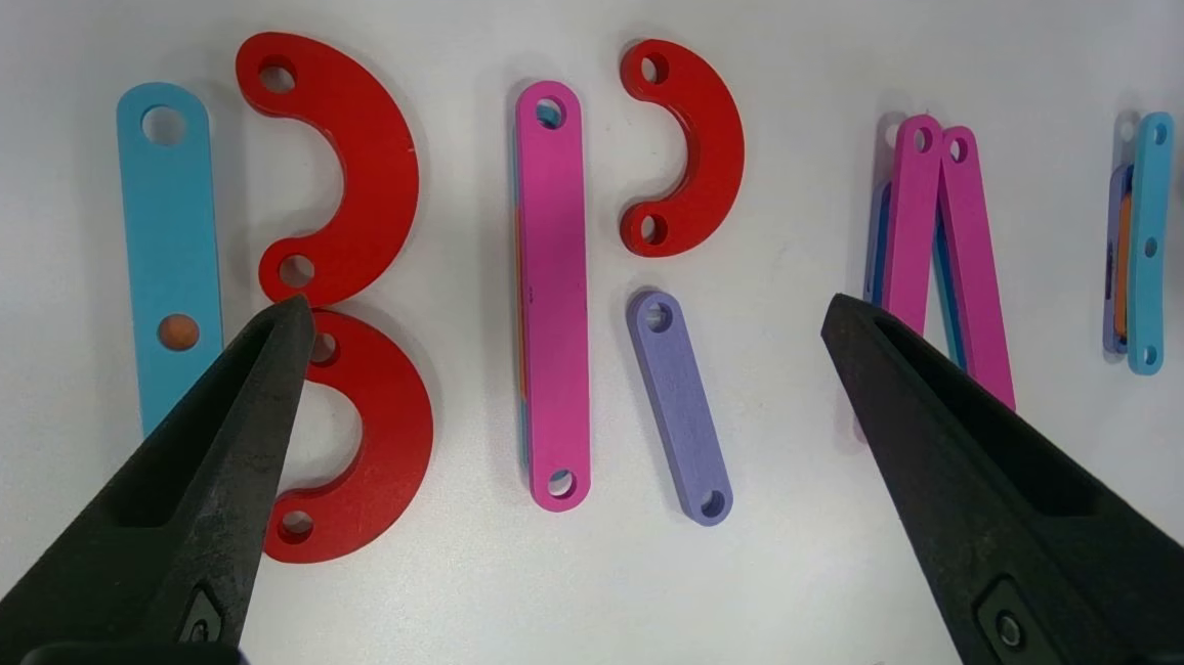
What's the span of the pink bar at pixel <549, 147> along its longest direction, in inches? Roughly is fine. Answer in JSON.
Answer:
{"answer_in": 5}
